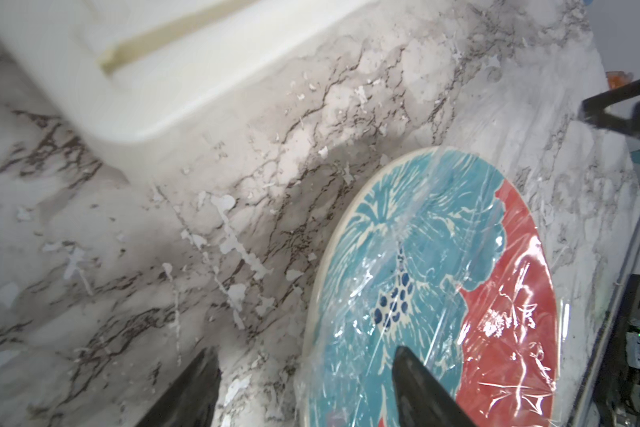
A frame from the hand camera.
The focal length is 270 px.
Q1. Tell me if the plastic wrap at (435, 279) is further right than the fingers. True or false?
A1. true

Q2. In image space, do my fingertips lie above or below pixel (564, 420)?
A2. above

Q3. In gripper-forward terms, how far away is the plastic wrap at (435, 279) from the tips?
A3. 7.0 cm

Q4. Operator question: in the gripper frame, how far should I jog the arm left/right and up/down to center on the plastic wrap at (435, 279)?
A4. right 8.5 cm, down 2.9 cm

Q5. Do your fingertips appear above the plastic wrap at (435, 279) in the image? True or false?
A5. false

